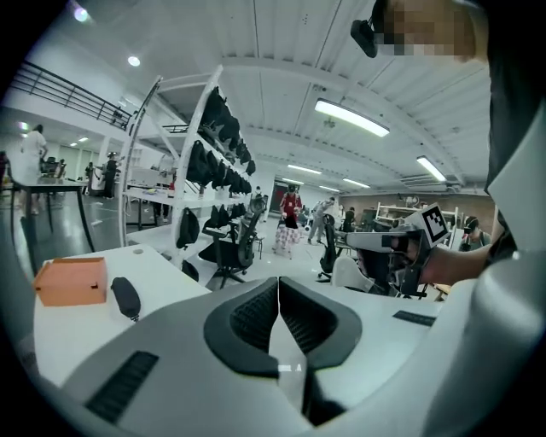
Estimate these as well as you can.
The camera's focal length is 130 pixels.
Between the metal shelf rack at (185, 154) and the point at (235, 208), the distance is 1.188 m.
The point at (276, 267) sits deeper in the scene than the metal shelf rack at (185, 154), by 1.585 m.
The direct distance between the point at (167, 199) and the point at (187, 171) works out to 0.215 m.
